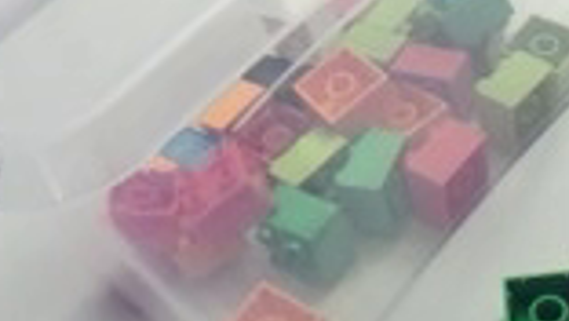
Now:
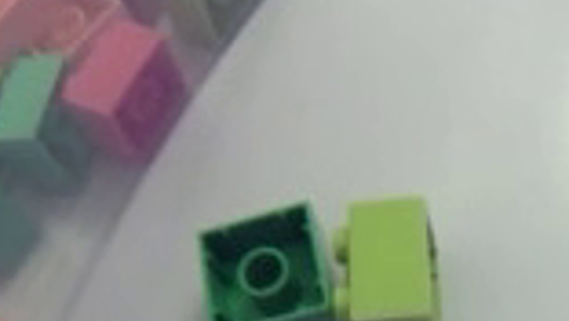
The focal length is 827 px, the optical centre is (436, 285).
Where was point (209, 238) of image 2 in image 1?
[511, 283]
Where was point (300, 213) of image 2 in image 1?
out of view
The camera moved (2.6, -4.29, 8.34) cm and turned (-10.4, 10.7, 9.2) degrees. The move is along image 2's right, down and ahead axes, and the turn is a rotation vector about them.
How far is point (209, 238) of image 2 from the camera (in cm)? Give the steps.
In image 1: (511, 283)
Lens distortion: too large to triangulate
Depth by eye ~ 21.3 cm
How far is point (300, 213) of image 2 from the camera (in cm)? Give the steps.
In image 1: out of view, so can't triangulate
Depth by eye ~ 21.4 cm
